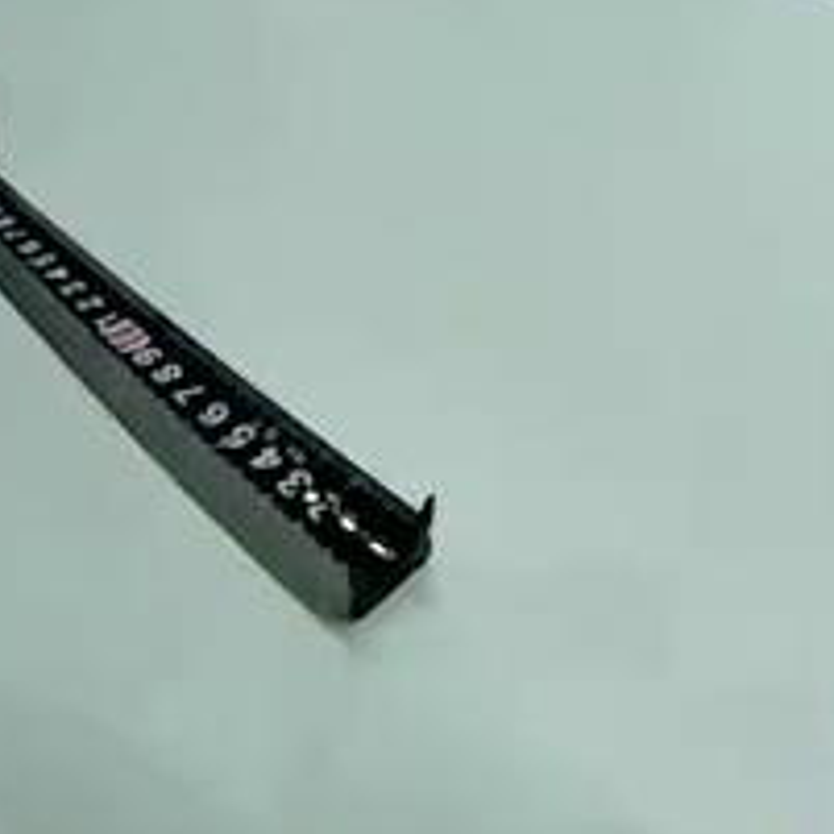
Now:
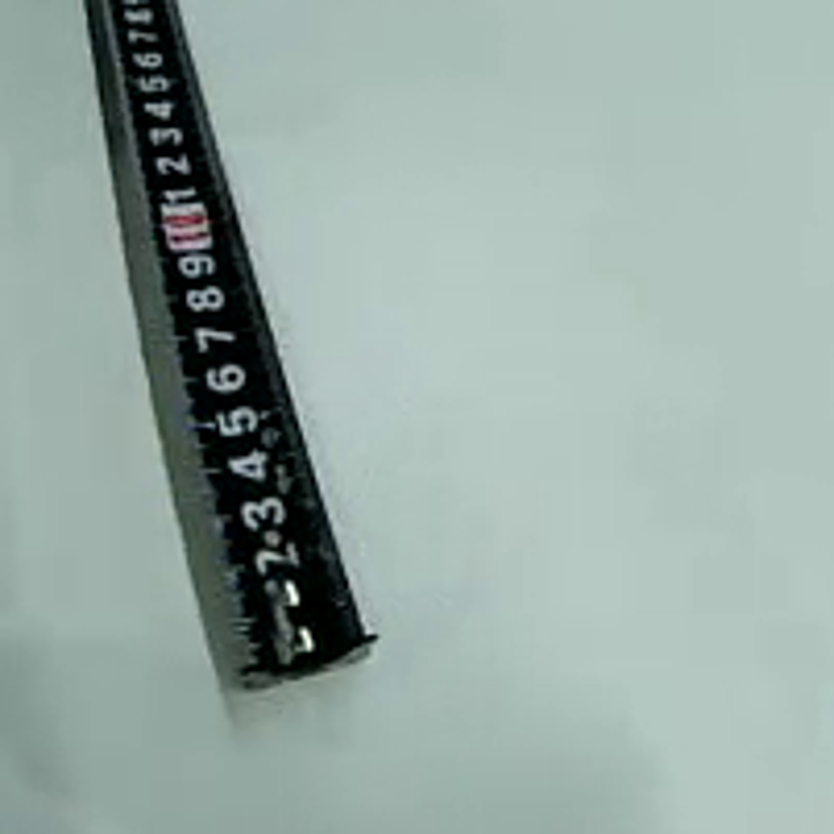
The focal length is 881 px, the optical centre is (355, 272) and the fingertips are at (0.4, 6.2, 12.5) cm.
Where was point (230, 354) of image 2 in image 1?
[208, 399]
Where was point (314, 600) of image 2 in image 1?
[373, 517]
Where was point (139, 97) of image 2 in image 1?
[37, 270]
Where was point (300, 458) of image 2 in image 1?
[303, 433]
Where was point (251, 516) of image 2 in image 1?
[286, 489]
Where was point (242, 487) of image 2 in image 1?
[268, 474]
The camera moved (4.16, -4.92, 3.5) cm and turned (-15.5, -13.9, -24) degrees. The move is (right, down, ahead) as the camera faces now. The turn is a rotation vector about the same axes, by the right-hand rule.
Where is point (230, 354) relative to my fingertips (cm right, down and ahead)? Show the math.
Match in image 1: (208, 399)
Lens distortion: small
Corrected for the turn = (208, 399) rotated by (15.5, 13.9, 24) degrees = (429, 139)
Disparity in y = 139 - 354 = -215 px
Pixels from centre = 139 - 272 = -133 px
Depth = (focal length * move down - pixels from centre * move ahead) / disparity = (881 * (-4.92) - (-133) * 3.5) / (-215) = (-4334.52 - (-465.5)) / (-215) = -3869.02 / (-215) = 18.0 cm
Right of the camera = (x - centre x) * depth / focal length = (230 - 355) * 18.0 / 881 = -2.6 cm
Down from the camera = (y - centre y) * depth / focal length = (354 - 272) * 18.0 / 881 = 1.7 cm
Offset = (right, down, depth) - fingertips = (-2.6, 1.7, 18.0) - (0.4, 6.2, 12.5) = (-3.0, -4.5, 5.5) cm
Is that point where the fingertips would close? no
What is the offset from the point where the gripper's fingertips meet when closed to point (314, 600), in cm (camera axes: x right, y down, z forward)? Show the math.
Match in image 1: (373, 517)
Lens distortion: small
Corrected for the turn = (373, 517) rotated by (15.5, 13.9, 24) degrees = (530, 312)
Disparity in y = 312 - 600 = -288 px
Pixels from centre = 312 - 272 = 40 px
Depth = (focal length * move down - pixels from centre * move ahead) / disparity = (881 * (-4.92) - 40 * 3.5) / (-288) = (-4334.52 - 140) / (-288) = -4474.52 / (-288) = 15.5 cm
Right of the camera ~ -0.8 cm
Down from the camera ~ 6.1 cm
Offset = (right, down, depth) - fingertips = (-0.8, 6.1, 15.5) - (0.4, 6.2, 12.5) = (-1.2, -0.1, 3.0) cm
Is that point where the fingertips would close? no
